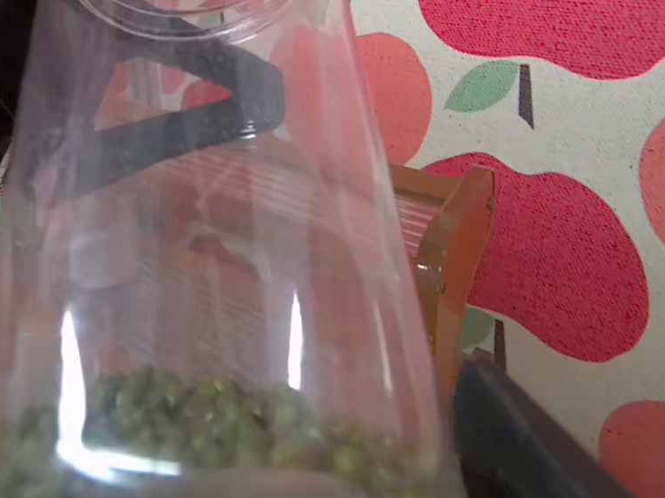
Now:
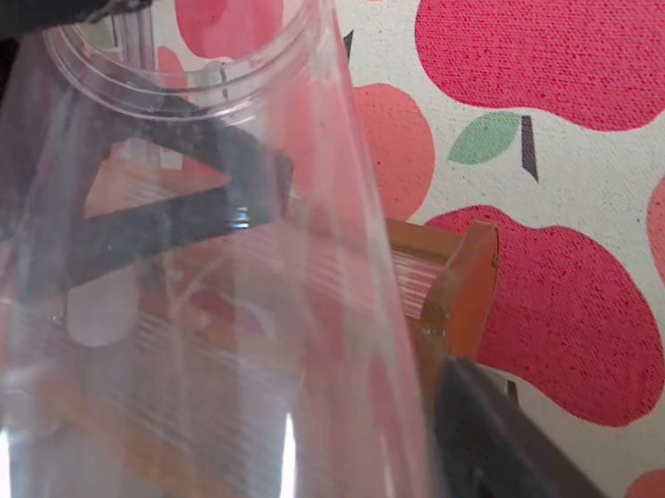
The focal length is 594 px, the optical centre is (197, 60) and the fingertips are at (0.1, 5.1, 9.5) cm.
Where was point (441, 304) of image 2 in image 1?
[437, 242]
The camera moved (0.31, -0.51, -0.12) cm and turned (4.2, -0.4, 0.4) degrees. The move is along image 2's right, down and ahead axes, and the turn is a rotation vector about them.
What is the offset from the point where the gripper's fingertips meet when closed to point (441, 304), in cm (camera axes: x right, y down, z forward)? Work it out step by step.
Same point in image 1: (437, 242)
Lens distortion: small, but non-square pixels can throw off triangulation
Depth ≈ 25.1 cm
Right of the camera ≈ 10.3 cm
Down from the camera ≈ 9.7 cm
Offset = (right, down, depth) − fingertips = (10.3, 9.7, 25.1) − (0.1, 5.1, 9.5) = (10.2, 4.6, 15.6) cm
Between the fingers? no
